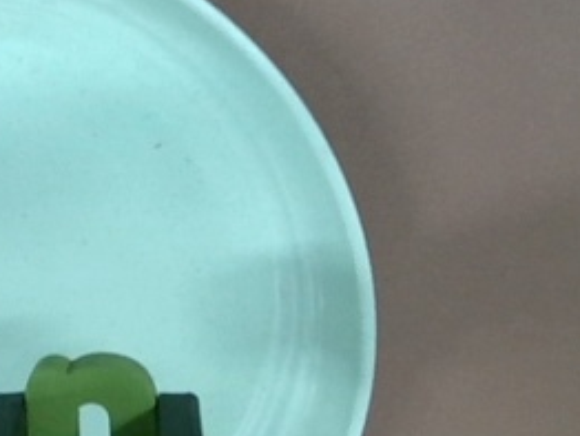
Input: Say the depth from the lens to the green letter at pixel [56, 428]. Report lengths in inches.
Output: 5.8 inches
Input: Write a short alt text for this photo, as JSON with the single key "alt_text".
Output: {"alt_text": "A green n-shaped piece between two dark gripper jaws, over a pale blue-green plate on a brown surface"}
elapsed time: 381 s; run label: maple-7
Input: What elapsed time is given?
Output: The elapsed time given is 381 s.
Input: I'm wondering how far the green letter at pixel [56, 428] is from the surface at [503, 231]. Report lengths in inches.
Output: 5.1 inches
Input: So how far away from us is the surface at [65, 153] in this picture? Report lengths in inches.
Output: 8.1 inches
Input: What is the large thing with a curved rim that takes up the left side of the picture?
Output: It is a pale blue-green plate or shallow dish.
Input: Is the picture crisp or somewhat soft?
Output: The picture is somewhat soft, with little fine detail.
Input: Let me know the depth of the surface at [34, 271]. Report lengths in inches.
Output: 8.4 inches
